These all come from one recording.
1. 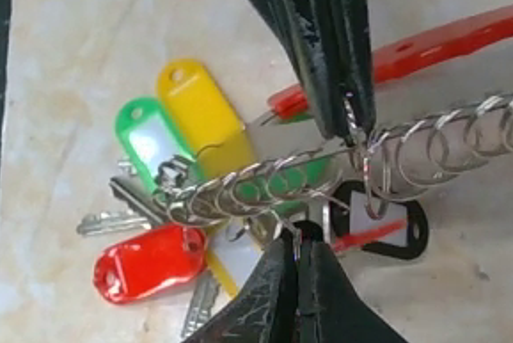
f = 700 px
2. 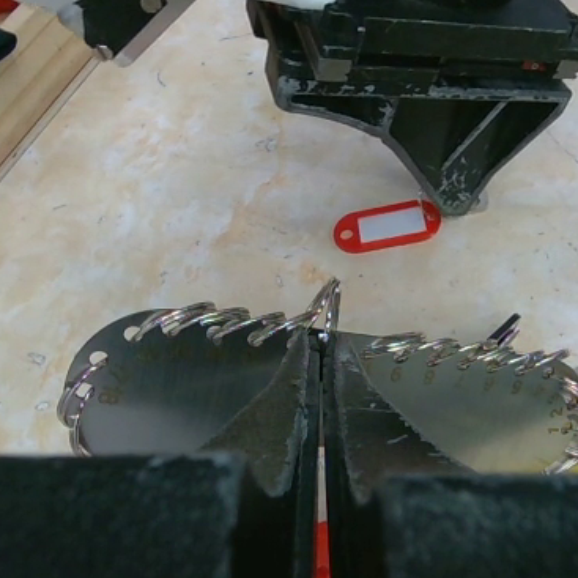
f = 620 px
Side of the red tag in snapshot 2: right.
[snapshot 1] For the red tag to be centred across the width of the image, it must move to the right.
